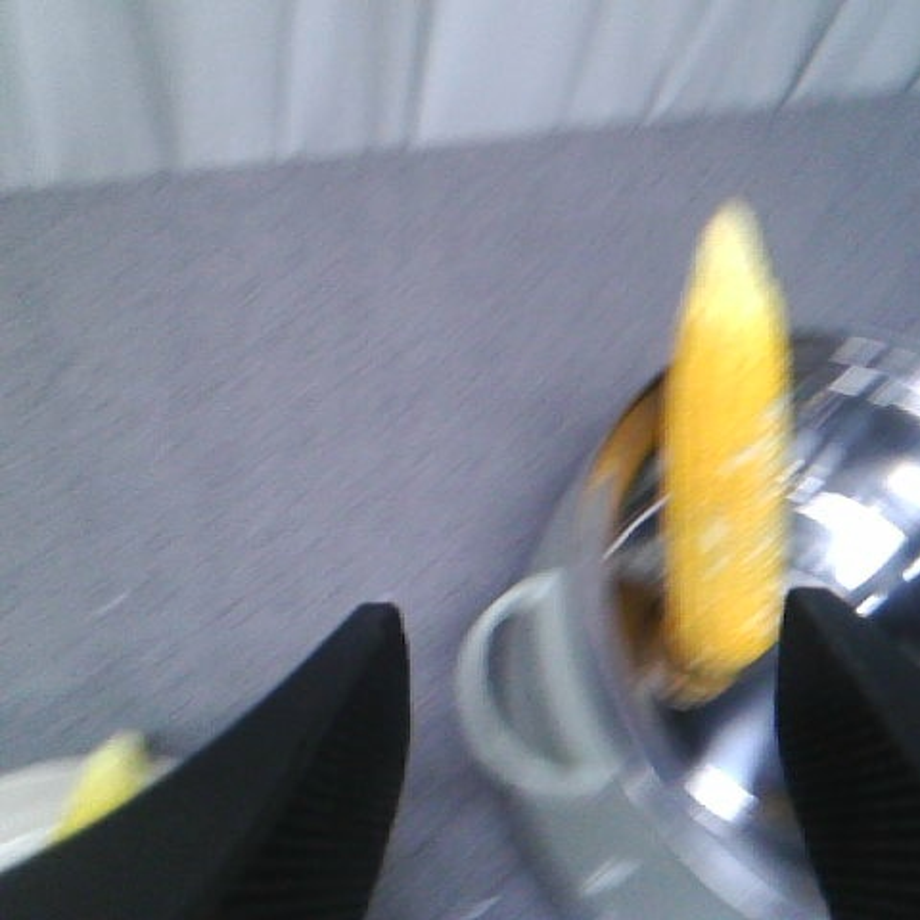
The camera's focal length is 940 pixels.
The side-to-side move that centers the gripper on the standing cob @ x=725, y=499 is 2 in to the right.
